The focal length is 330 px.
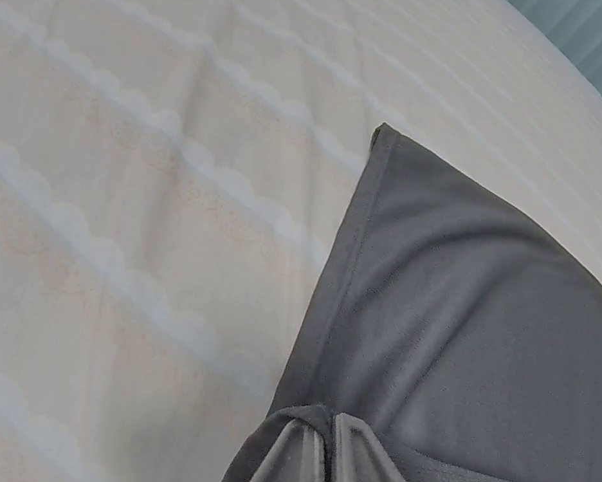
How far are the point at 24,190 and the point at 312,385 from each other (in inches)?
6.90

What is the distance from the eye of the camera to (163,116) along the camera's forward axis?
0.626ft

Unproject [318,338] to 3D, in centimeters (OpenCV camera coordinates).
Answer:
(0.8, 4.8, 16.2)

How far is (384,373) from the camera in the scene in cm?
16.4

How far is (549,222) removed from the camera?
0.983 ft

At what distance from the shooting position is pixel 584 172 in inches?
16.04

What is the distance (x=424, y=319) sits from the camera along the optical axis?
18.6cm

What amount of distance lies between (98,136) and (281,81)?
136 mm

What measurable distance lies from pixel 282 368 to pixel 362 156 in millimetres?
157

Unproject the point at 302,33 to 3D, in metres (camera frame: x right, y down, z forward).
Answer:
(-0.001, -0.192, 0.282)

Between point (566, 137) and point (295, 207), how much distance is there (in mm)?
516

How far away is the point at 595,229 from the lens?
0.344 m

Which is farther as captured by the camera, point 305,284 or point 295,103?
point 295,103

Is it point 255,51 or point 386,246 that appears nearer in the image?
point 386,246

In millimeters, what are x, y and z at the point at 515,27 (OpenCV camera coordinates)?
(528, -545, 658)

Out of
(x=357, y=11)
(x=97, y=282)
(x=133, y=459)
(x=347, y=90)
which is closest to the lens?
(x=133, y=459)

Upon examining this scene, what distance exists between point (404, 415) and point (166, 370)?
0.122 m

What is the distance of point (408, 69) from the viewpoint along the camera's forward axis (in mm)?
318

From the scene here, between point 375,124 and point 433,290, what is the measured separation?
0.461 ft

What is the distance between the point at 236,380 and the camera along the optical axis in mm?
147

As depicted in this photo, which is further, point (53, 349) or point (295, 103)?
point (295, 103)

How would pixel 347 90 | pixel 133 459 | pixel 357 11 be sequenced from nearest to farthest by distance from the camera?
pixel 133 459 → pixel 347 90 → pixel 357 11

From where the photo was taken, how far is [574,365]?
0.222 meters
